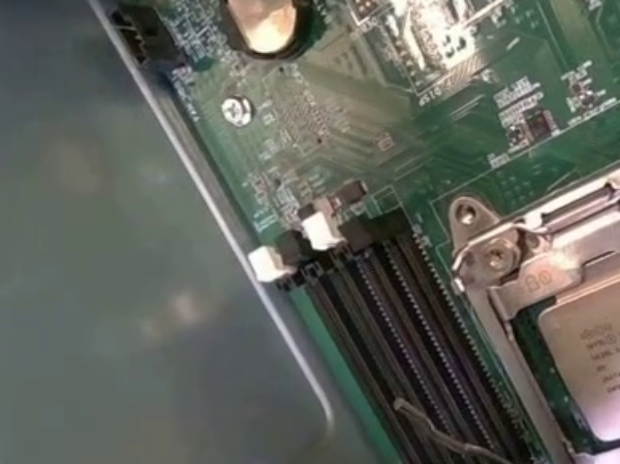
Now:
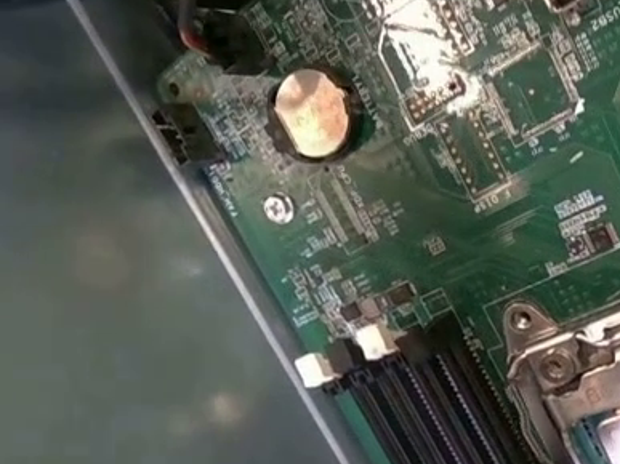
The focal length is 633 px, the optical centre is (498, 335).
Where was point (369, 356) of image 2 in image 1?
[316, 246]
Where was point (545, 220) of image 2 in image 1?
[486, 109]
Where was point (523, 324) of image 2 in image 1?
[468, 219]
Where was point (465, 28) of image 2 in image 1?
out of view
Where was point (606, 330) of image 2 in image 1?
[543, 216]
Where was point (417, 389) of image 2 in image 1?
[370, 288]
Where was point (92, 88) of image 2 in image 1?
out of view
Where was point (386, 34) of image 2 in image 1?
out of view
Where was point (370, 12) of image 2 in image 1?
out of view
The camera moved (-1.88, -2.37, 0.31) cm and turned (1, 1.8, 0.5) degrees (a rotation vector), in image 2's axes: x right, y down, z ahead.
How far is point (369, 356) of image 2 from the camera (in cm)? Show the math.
Same point in image 1: (316, 246)
Lens distortion: small
With the camera's turn undone = (316, 246) rotated by (-1, -1.8, -0.5) degrees = (294, 258)
Disparity in y = 258 - 356 = -98 px
Pixels from centre = 258 - 335 = -77 px
Depth = (focal length · move down - pixels from centre · move ahead) / disparity = (633 · (-2.37) - (-77) · 0.31) / (-98) = (-1500.21 - (-23.87)) / (-98) = -1476.34 / (-98) = 15.1 cm
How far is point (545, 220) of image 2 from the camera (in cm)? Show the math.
Same point in image 1: (486, 109)
Lens distortion: small
With the camera's turn undone = (486, 109) rotated by (-1, -1.8, -0.5) degrees = (464, 121)
Disparity in y = 121 - 220 = -99 px
Pixels from centre = 121 - 335 = -214 px
Depth = (focal length · move down - pixels from centre · move ahead) / disparity = (633 · (-2.37) - (-214) · 0.31) / (-99) = (-1500.21 - (-66.34)) / (-99) = -1433.87 / (-99) = 14.5 cm
